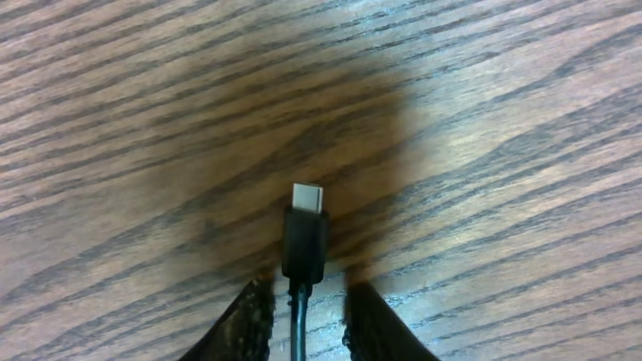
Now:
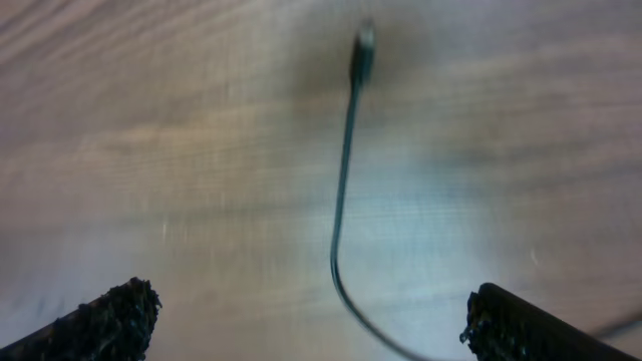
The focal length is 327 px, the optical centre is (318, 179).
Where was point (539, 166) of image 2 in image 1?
out of view
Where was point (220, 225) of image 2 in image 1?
out of view
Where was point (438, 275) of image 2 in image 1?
out of view
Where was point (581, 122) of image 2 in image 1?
out of view
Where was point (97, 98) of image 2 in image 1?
out of view
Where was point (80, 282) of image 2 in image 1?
out of view
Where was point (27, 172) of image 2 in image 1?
out of view
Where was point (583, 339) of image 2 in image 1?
on the gripper
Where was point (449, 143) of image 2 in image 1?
out of view
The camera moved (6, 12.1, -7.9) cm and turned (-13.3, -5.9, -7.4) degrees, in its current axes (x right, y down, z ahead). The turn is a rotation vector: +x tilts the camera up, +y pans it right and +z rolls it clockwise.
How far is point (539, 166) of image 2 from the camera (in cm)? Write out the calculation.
Match in image 1: out of view, so can't triangulate
Estimated depth: about 19.9 cm
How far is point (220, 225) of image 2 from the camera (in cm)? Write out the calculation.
Match in image 1: out of view, so can't triangulate
Estimated depth: about 26.3 cm
